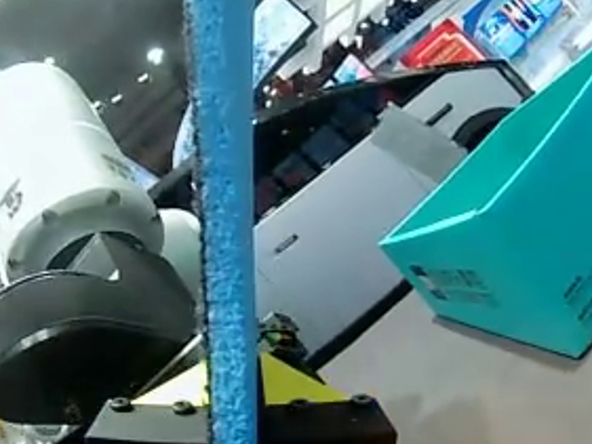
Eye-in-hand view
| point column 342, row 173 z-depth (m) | 2.62 |
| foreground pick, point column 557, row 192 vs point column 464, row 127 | point column 557, row 192 |
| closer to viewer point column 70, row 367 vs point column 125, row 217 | point column 70, row 367 |
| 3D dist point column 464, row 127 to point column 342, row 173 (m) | 0.84 |
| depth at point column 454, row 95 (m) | 2.66 |
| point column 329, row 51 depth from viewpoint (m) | 7.36 |
